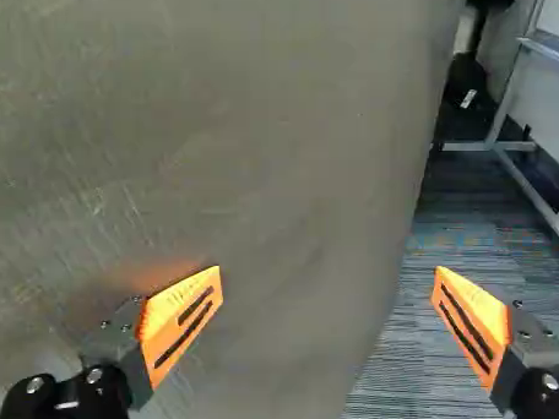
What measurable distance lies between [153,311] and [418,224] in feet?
4.492

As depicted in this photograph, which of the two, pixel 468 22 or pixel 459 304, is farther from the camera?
pixel 468 22

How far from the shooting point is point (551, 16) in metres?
1.093

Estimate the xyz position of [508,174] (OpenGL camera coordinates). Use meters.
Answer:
(1.295, 0.201, -1.504)

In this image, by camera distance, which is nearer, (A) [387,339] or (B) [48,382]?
(B) [48,382]

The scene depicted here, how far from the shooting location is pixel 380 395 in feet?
2.734

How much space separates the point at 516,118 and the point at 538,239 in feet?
3.483

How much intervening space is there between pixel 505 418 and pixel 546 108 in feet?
5.374

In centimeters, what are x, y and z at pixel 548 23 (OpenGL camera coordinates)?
(116.5, 81.2, -110.7)

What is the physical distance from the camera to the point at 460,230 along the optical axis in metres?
1.254

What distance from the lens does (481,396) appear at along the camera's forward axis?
2.559 ft

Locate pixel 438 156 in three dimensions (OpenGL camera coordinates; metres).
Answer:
(0.991, 0.337, -1.718)

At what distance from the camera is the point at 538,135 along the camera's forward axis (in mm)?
1538

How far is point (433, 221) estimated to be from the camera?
1322 mm

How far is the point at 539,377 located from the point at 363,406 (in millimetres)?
899

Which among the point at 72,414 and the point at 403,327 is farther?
the point at 403,327

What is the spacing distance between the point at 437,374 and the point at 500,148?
1.367m

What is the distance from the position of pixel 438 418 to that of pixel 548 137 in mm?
1615

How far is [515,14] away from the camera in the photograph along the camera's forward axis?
5.938 ft

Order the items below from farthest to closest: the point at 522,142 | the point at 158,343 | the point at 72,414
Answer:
the point at 522,142 → the point at 158,343 → the point at 72,414

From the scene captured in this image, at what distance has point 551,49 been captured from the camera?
3.440 ft

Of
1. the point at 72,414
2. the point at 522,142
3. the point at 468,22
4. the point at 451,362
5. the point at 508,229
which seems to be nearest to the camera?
the point at 72,414

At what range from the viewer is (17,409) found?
10.3 centimetres
